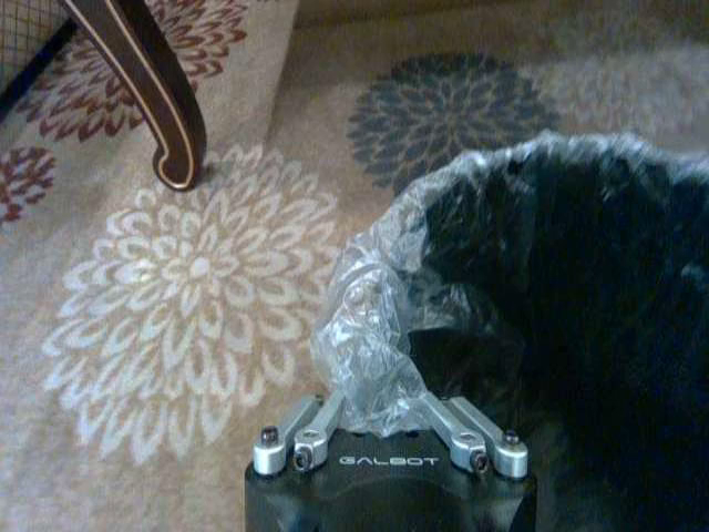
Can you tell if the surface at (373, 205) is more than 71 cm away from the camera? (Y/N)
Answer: N
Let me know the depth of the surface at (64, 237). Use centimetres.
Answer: 60.5
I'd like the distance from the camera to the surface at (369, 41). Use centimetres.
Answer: 79.8
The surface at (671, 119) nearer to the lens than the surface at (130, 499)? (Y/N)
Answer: N
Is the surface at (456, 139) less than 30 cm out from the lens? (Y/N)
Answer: N
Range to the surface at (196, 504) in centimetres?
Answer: 37.3
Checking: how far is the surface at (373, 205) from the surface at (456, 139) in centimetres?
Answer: 17.8
